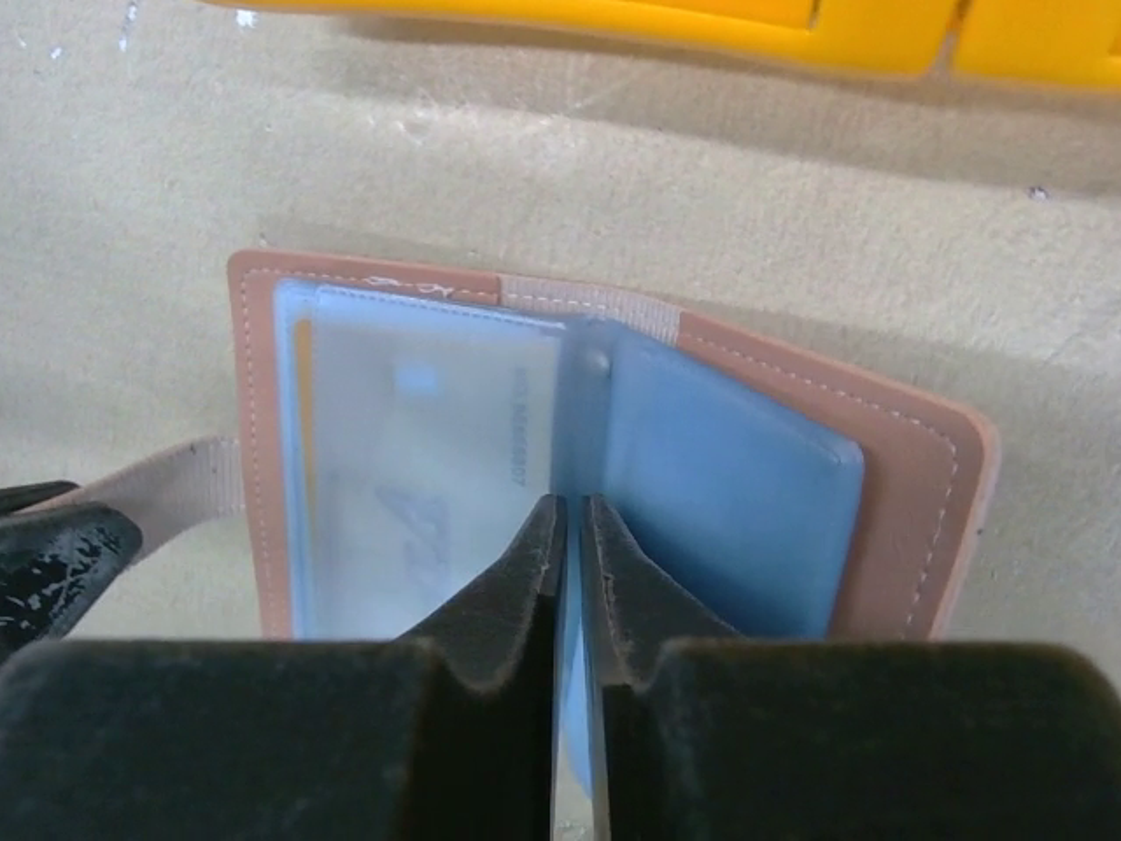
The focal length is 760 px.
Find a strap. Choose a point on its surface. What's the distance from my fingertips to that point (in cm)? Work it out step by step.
Where the fingertips would meet: at (573, 511), depth ≈ 15.0 cm
Strap: at (177, 489), depth ≈ 16.3 cm
Ahead = object depth − fingertip depth = 16.3 − 15.0 = 1.3 cm
Right of the fingertips ≈ -8.6 cm
Down from the fingertips ≈ -0.3 cm
Distance = √(ahead² + right² + down²) = √(1.3² + (-8.6)² + (-0.3)²) = 8.7 cm
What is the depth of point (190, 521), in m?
0.166
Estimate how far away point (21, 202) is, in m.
0.187
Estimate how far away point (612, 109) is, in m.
0.137
